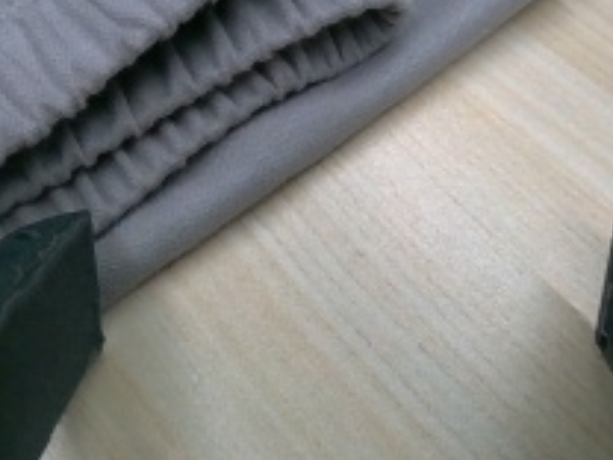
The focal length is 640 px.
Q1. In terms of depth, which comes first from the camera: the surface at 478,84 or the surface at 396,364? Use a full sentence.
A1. For the surface at 478,84 versus the surface at 396,364, closer to the camera is the surface at 396,364.

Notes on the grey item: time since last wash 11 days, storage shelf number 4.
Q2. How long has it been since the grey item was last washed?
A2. 11 days

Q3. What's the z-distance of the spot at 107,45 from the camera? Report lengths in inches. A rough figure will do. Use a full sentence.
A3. From where the picture was taken, the spot at 107,45 is about 4 inches away.

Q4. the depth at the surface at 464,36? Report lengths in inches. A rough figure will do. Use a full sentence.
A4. The estimated depth of the surface at 464,36 from the camera is 5 inches.

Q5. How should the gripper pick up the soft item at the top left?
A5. Pinch a fold gently and lift slowly

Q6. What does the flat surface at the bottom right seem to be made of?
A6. Wood, or a wood-look material

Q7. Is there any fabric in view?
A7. Yes, grey fabric

